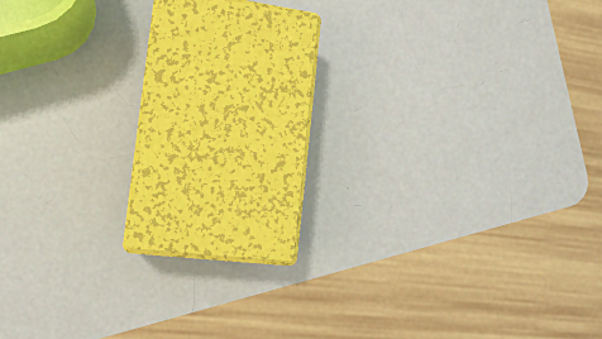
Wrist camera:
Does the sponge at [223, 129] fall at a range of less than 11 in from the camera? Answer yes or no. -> yes
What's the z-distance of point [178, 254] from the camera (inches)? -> 8.5
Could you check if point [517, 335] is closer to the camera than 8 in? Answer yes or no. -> no
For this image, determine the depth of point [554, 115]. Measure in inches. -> 11.8
